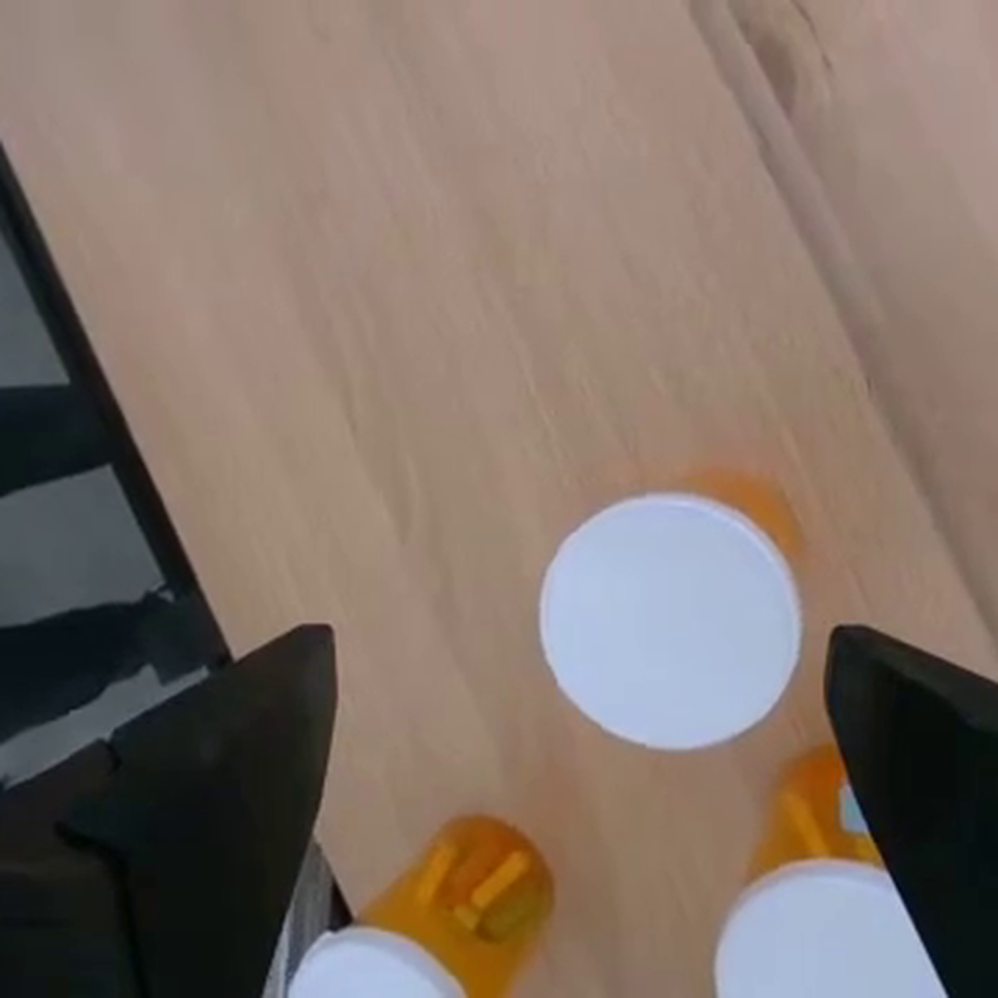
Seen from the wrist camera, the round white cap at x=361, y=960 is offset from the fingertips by 0.041 meters to the left.
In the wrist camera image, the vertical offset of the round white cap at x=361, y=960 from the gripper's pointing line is 0.102 meters down.
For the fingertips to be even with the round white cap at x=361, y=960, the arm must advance 0.049 meters.
